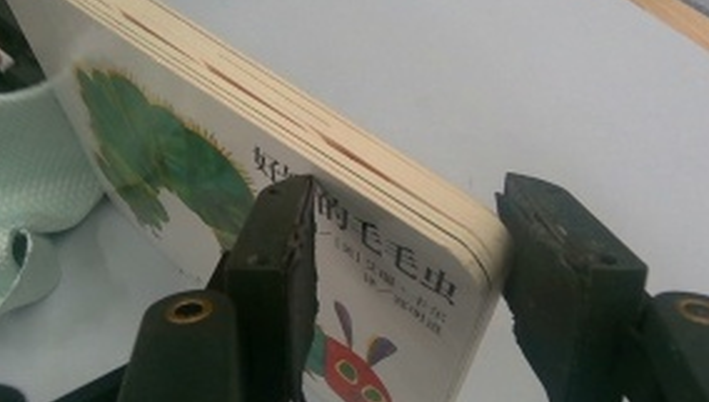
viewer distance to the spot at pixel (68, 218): 0.244 metres
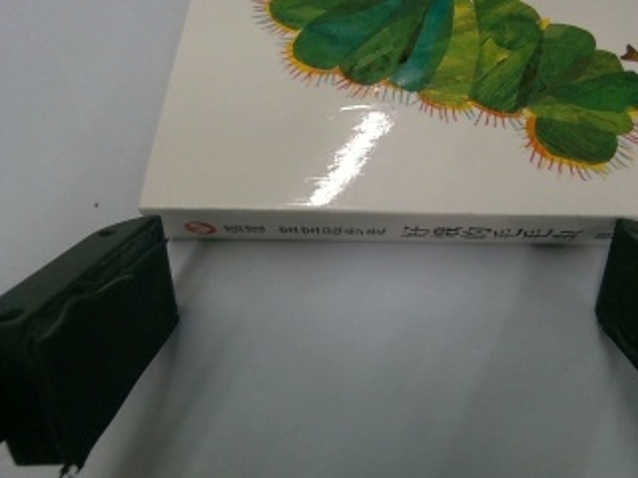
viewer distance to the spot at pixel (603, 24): 0.103 metres
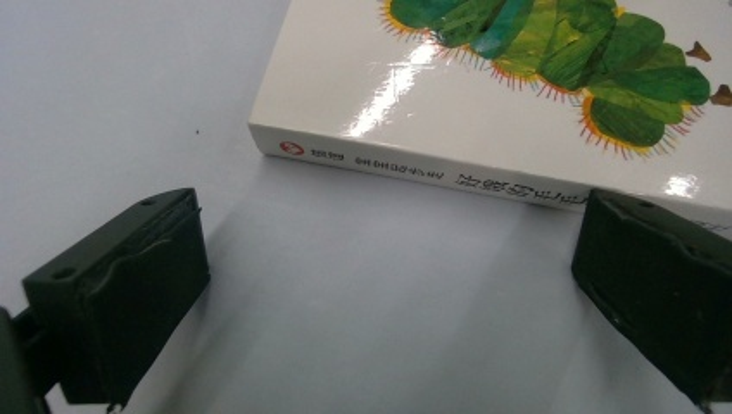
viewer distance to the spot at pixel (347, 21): 0.102 metres
